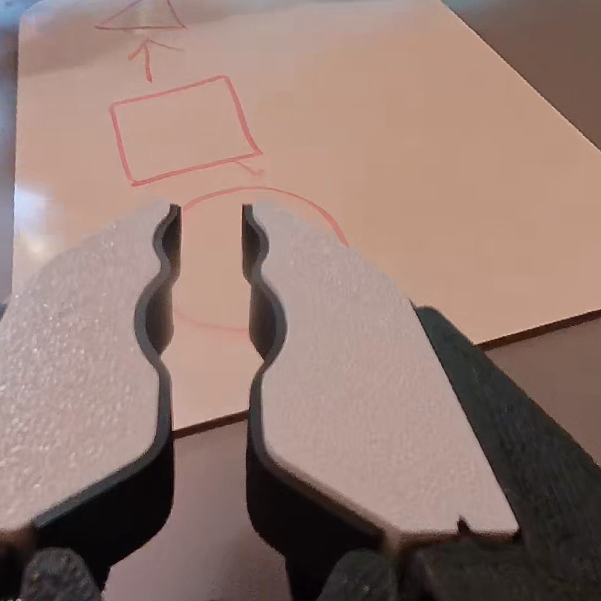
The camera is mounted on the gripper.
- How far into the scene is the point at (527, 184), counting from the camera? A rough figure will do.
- 24 centimeters or so.
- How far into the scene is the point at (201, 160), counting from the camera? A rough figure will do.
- 26 centimeters or so.
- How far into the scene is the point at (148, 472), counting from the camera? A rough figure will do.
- 7 centimeters or so.
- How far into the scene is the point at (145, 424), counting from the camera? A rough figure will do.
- 7 centimeters or so.
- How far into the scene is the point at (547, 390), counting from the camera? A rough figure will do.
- 19 centimeters or so.
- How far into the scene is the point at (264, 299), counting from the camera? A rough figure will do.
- 10 centimeters or so.
